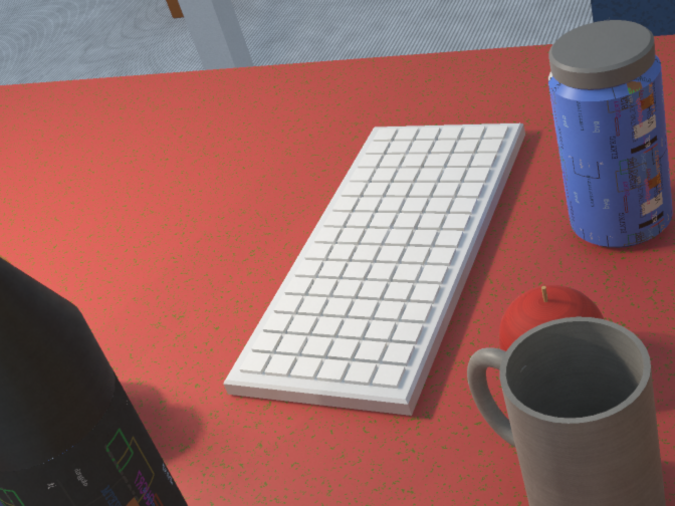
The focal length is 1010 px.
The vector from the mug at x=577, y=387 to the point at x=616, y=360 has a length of 3.2 cm.
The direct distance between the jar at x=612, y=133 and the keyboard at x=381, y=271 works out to 18.1 cm.
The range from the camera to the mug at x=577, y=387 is 51.9 cm.
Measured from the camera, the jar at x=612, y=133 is 61.8 cm away.
